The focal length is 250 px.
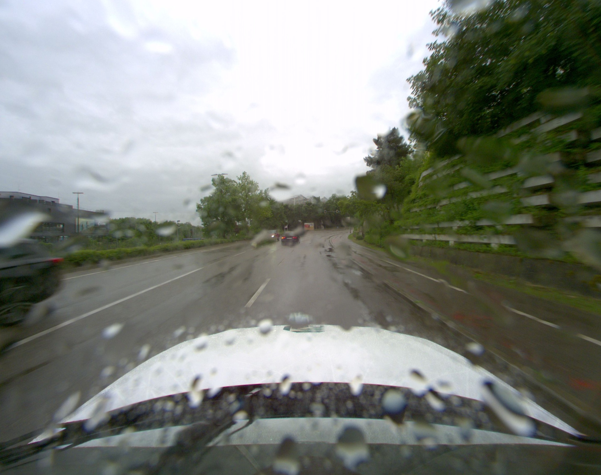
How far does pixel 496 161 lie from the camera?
877 cm

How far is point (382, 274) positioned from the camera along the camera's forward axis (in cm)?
773

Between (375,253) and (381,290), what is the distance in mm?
8789

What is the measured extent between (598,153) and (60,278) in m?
12.7

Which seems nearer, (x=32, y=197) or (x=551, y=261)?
(x=551, y=261)

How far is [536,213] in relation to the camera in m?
6.72

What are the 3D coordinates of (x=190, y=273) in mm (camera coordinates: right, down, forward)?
(-3883, 1255, 8857)

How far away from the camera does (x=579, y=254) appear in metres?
6.18

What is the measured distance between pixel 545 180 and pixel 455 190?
151 inches

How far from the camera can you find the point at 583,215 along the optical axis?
19.7 ft

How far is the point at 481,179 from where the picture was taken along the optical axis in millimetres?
9640

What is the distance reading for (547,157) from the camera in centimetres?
695

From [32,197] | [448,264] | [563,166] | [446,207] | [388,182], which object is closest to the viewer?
[563,166]

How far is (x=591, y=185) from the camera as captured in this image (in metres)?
6.34

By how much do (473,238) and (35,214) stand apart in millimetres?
101412

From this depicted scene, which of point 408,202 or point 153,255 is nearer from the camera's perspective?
point 153,255

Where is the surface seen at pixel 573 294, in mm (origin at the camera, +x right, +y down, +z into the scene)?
(5437, 1117, 5025)

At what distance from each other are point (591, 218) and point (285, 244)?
21074mm

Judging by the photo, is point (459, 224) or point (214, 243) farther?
point (214, 243)

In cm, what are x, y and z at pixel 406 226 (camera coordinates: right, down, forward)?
(659, -70, 1562)

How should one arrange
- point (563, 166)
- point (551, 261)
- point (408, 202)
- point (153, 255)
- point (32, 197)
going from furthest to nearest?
1. point (32, 197)
2. point (408, 202)
3. point (153, 255)
4. point (563, 166)
5. point (551, 261)

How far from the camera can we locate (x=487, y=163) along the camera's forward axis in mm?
9143

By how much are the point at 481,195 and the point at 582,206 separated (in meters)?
2.94
